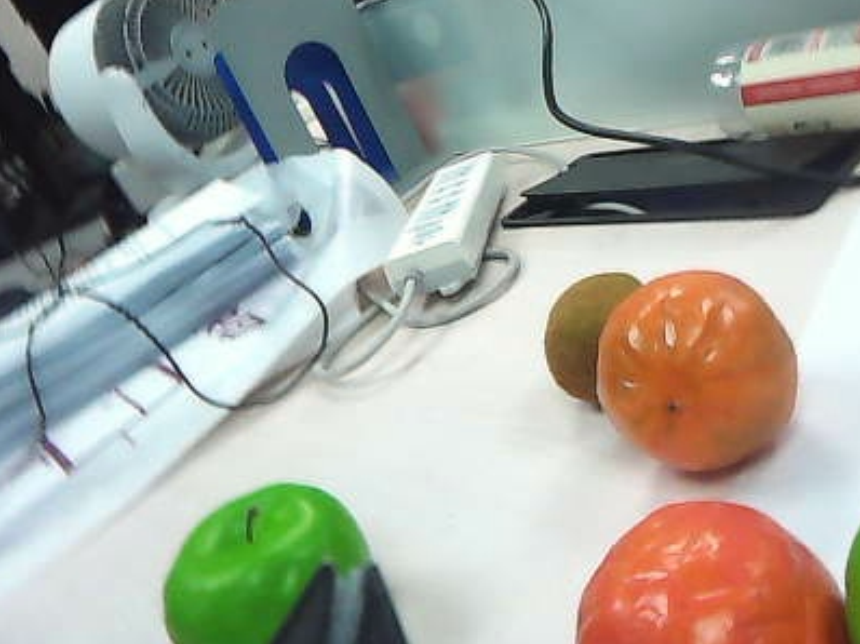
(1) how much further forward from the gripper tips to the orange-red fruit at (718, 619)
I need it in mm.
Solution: 95 millimeters
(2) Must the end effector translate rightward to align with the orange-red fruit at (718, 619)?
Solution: yep
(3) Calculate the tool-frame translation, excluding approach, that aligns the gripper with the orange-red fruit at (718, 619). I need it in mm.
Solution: 77 millimeters to the right / 138 millimeters down
